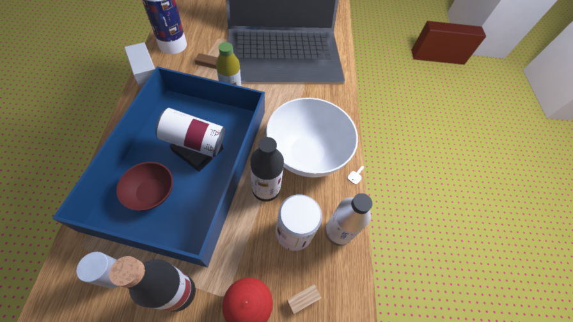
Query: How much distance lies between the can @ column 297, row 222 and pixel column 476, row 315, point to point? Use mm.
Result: Best guess: 1096 millimetres.
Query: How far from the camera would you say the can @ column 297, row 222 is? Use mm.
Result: The camera is 475 millimetres from the can @ column 297, row 222.
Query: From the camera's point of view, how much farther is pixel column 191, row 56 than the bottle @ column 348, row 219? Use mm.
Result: 335 millimetres, approximately.
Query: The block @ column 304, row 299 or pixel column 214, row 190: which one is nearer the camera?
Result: The block @ column 304, row 299 sits closer.
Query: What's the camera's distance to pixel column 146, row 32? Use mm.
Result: Depth: 1792 millimetres.
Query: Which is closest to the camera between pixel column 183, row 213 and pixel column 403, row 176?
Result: That's pixel column 183, row 213.
